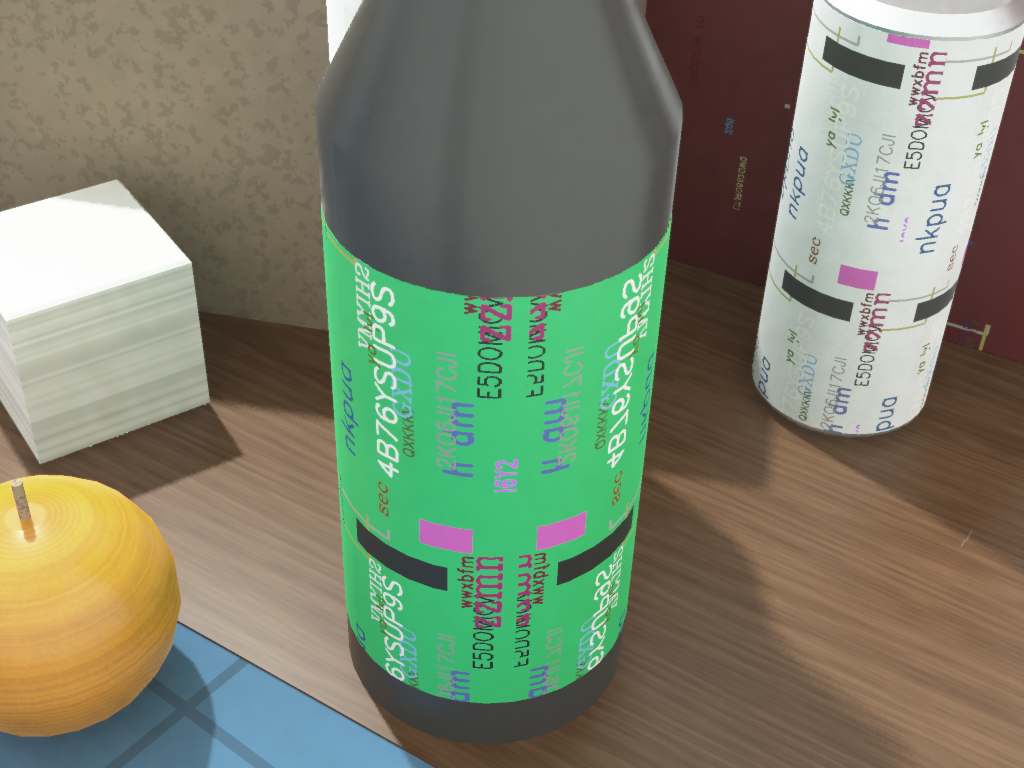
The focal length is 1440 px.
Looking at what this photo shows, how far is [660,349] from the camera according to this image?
460 mm

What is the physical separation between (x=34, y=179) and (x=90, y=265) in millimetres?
71

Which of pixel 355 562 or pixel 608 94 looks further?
pixel 355 562

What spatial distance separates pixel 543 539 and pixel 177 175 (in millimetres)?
200

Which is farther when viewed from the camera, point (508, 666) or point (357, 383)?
point (508, 666)

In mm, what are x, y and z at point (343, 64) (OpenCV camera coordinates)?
(-30, -57, 258)

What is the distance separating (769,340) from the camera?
0.424m

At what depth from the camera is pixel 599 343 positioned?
10.72 inches

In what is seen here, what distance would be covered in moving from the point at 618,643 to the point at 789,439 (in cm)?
10.7

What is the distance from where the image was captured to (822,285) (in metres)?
0.396

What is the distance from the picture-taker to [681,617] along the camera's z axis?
1.216 feet

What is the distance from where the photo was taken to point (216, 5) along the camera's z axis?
399mm

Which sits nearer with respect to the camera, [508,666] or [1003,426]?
[508,666]

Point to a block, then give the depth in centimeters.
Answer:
(94, 321), 39.2 centimeters

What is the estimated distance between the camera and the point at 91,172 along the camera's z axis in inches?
17.46

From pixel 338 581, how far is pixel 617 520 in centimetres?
9.7

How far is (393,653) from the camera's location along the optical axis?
329mm

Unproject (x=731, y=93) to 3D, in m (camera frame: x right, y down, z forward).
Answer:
(0.069, -0.091, 0.453)
